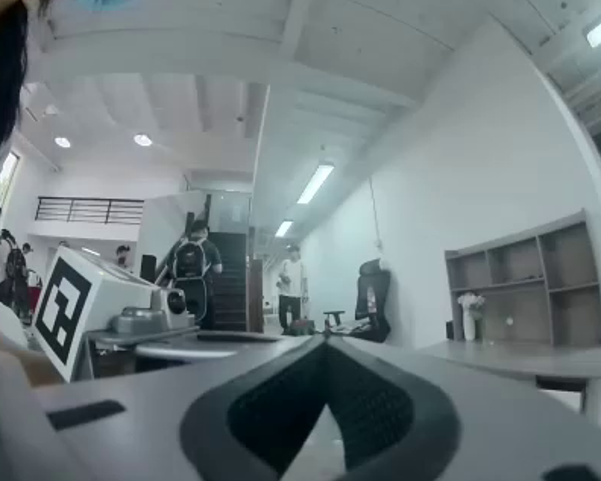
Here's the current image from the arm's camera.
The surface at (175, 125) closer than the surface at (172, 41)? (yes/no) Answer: No
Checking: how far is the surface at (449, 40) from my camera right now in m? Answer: Estimated at 1.22 m.
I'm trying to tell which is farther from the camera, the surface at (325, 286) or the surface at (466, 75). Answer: Farther: the surface at (325, 286)
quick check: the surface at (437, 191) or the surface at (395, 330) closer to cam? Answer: The surface at (437, 191), by the look of it.
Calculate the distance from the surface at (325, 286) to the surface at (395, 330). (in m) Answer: I get 2.12 m.
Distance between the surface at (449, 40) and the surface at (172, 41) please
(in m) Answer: Estimated: 2.21 m.
